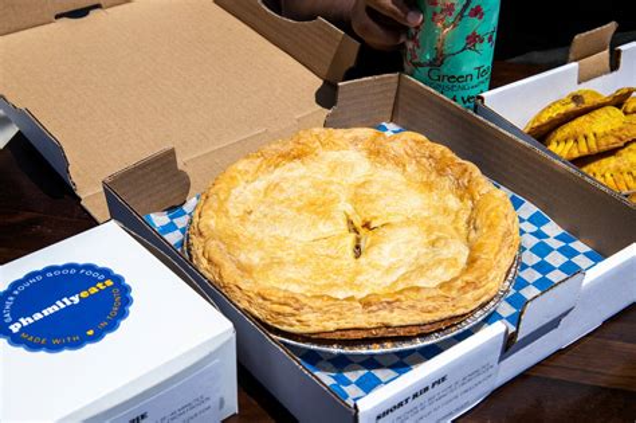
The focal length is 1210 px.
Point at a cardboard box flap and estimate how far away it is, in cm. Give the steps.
Pixel: (592, 51)
Opposite edges: (578, 81), (611, 22)
Apparent size = sqrt((611 - 578)^2 + (81 - 22)^2) = 68 px
Physical size: about 5.7 cm
Distance = focal length * physical size / apparent size = 1210 * 5.7 / 68 = 101.4 cm
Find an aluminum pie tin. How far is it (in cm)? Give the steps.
Pixel: (395, 341)
Opposite edges: (271, 336), (499, 304)
Apparent size = sqrt((499 - 271)^2 + (336 - 304)^2) = 230 px
Physical size: about 14.5 cm
Distance = focal length * physical size / apparent size = 1210 * 14.5 / 230 = 76.3 cm
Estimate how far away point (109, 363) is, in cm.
69.5
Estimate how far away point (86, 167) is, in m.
0.93
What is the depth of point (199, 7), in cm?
114.1
